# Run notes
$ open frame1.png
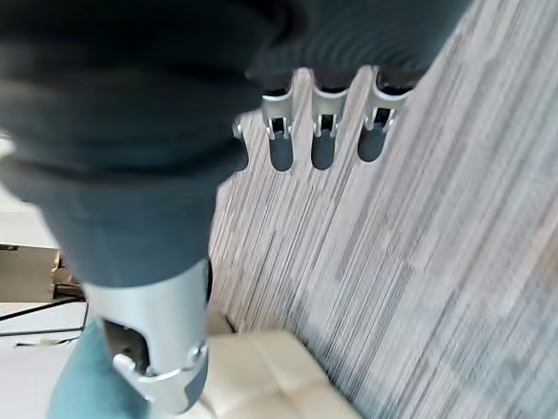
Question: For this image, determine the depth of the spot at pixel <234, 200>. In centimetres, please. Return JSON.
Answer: {"answer_cm": 136.5}

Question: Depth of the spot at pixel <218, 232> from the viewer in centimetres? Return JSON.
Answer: {"answer_cm": 142.0}

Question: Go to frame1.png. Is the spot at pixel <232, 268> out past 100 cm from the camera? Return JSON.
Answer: {"answer": true}

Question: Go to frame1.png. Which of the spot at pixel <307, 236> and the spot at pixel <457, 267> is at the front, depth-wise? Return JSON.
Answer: {"answer": "spot at pixel <457, 267>"}

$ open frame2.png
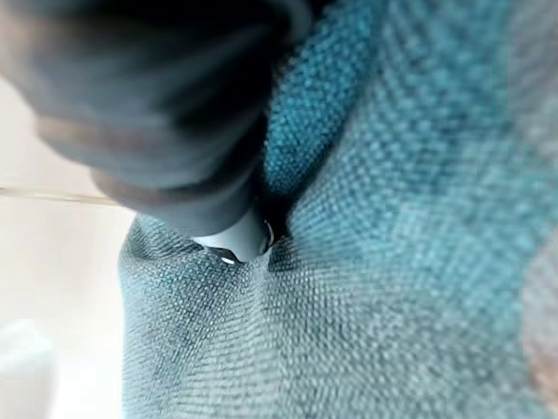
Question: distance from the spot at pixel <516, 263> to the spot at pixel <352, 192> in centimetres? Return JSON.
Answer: {"answer_cm": 3.4}

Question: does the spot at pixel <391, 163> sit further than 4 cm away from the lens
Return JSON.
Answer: {"answer": true}

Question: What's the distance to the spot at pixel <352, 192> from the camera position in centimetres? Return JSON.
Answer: {"answer_cm": 7.5}

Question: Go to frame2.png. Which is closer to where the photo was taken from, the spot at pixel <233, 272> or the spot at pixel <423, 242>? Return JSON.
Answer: {"answer": "spot at pixel <423, 242>"}

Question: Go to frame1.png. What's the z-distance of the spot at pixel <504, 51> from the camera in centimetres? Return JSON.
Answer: {"answer_cm": 63.3}

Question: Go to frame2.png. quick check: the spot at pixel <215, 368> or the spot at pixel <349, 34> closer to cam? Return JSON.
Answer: {"answer": "spot at pixel <349, 34>"}

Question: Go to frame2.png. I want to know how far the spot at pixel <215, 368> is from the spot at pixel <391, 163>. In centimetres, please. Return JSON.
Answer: {"answer_cm": 8.8}

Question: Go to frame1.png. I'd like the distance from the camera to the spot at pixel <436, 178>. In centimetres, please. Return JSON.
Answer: {"answer_cm": 68.7}

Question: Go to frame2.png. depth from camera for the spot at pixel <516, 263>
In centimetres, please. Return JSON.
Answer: {"answer_cm": 5.4}

